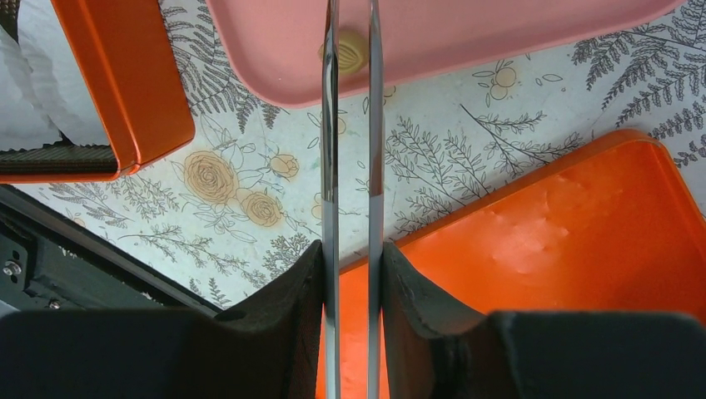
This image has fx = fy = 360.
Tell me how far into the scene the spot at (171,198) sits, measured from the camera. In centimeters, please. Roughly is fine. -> approximately 26 cm
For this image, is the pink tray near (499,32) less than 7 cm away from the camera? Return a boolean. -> false
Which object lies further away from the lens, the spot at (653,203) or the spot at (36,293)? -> the spot at (36,293)
